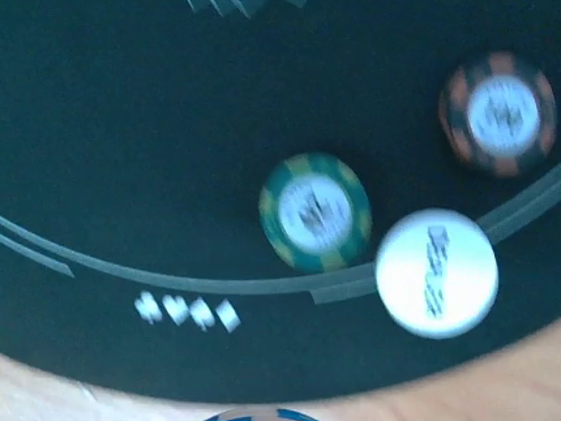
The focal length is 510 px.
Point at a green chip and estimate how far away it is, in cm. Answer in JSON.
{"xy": [316, 218], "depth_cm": 18.8}
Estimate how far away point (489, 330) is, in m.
0.21
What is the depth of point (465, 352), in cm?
20.8
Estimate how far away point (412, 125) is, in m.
0.20
